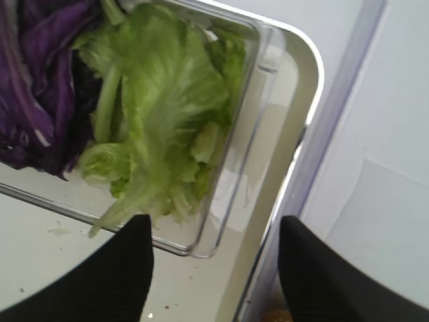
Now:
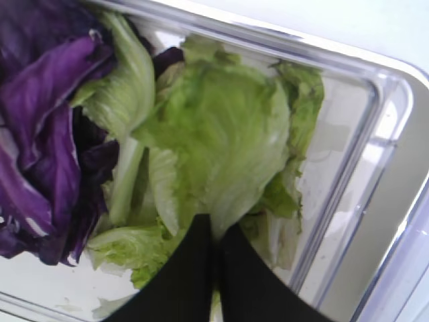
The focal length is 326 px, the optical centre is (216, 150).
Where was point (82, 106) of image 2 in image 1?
[78, 50]
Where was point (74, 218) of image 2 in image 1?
[69, 134]
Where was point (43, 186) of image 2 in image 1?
[48, 107]
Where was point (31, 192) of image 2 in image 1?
[40, 110]
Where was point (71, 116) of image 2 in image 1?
[71, 56]
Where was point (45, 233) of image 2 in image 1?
[48, 144]
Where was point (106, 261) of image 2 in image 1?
[92, 173]
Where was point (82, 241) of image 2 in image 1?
[74, 158]
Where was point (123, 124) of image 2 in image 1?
[105, 65]
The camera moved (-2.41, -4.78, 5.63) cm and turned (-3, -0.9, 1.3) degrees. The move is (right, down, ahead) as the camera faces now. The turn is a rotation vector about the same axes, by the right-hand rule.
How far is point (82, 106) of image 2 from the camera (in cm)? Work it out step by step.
In image 1: (78, 50)
Lens distortion: small
Corrected for the turn = (78, 50) rotated by (3, 0.9, -1.3) degrees = (79, 35)
Shift in y = 35 - 106 = -71 px
Pixels from centre = 35 - 150 = -115 px
Depth = (focal length * move down - pixels from centre * move ahead) / shift = (326 * (-4.78) - (-115) * 5.63) / (-71) = (-1558.28 - (-647.45)) / (-71) = -910.83 / (-71) = 12.8 cm
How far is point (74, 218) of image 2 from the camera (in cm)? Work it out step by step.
In image 1: (69, 134)
Lens distortion: small
Corrected for the turn = (69, 134) rotated by (3, 0.9, -1.3) degrees = (74, 120)
Shift in y = 120 - 218 = -98 px
Pixels from centre = 120 - 150 = -30 px
Depth = (focal length * move down - pixels from centre * move ahead) / shift = (326 * (-4.78) - (-30) * 5.63) / (-98) = (-1558.28 - (-168.9)) / (-98) = -1389.38 / (-98) = 14.2 cm
